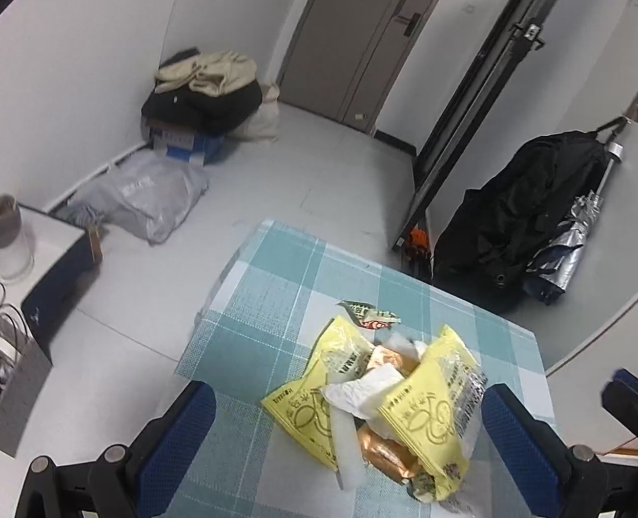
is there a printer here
nope

Does this frame include the checked tablecloth?
yep

Please report the distance between the lens and the spot at pixel (397, 455). (Unit: inches) Use a full sentence.
The picture puts the spot at pixel (397, 455) at a depth of 8.1 in.

What's the depth of the spot at pixel (320, 108) in this frame in inches? Use a full sentence.
The spot at pixel (320, 108) lies at roughly 90.2 in from the camera.

